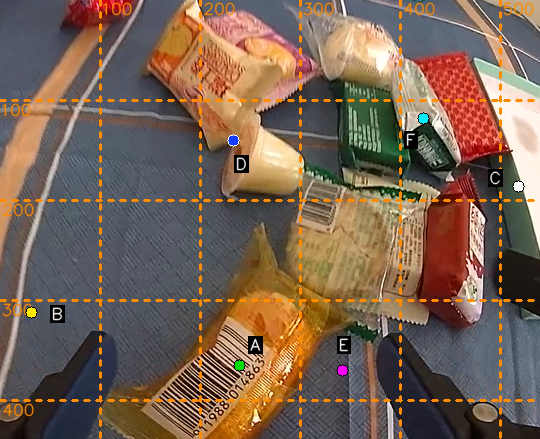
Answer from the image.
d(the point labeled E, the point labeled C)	175 mm
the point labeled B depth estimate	161 mm
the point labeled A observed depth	123 mm
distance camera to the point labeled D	223 mm
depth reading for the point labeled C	215 mm
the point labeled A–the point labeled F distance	164 mm
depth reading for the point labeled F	193 mm
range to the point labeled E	172 mm
